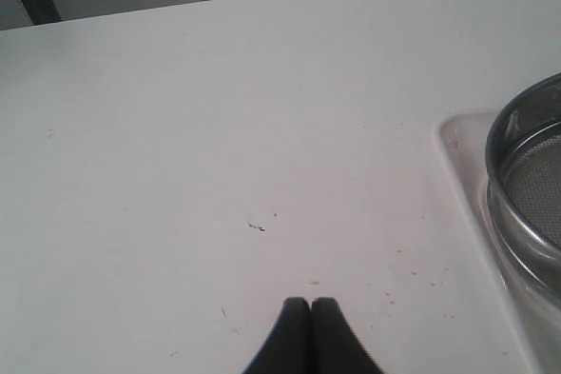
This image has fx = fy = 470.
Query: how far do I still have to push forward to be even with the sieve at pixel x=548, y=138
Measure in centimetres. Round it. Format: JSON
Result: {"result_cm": 23}
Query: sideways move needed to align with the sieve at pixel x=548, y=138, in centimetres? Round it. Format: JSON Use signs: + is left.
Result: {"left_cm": -17}
